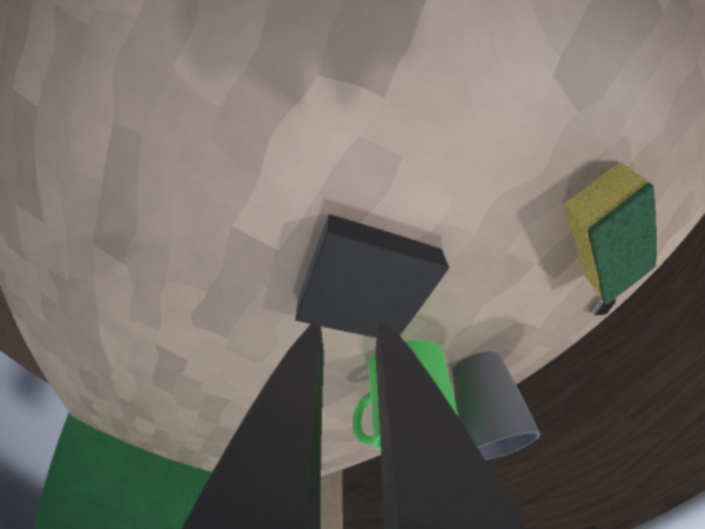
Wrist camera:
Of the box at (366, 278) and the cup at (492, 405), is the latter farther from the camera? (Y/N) Y.
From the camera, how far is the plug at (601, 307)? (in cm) 24.8 cm.
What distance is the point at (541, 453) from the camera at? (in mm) 435 mm.
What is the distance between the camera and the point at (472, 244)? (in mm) 206 mm.
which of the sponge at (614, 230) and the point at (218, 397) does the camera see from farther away The point at (218, 397).
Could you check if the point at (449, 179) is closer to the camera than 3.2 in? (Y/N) N.
